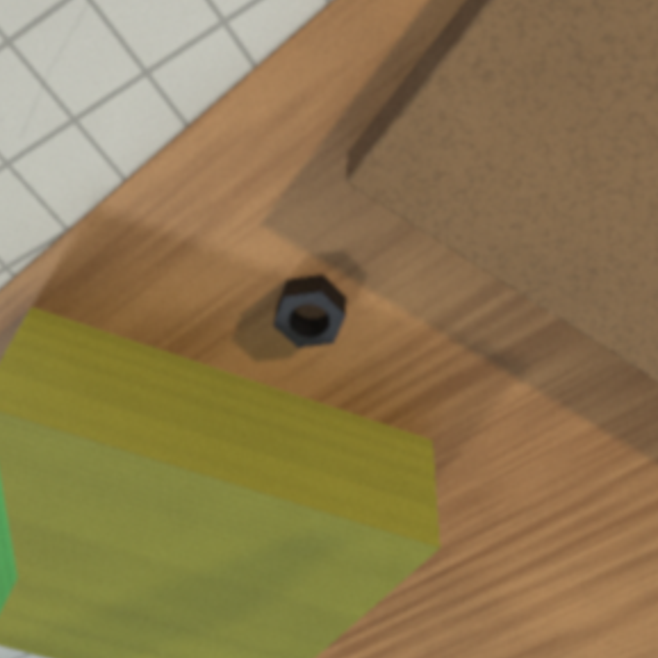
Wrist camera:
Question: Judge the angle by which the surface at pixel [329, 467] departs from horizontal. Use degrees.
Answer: 90

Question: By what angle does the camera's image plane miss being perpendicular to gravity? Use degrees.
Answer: 37

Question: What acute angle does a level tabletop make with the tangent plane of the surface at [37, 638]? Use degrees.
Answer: 14

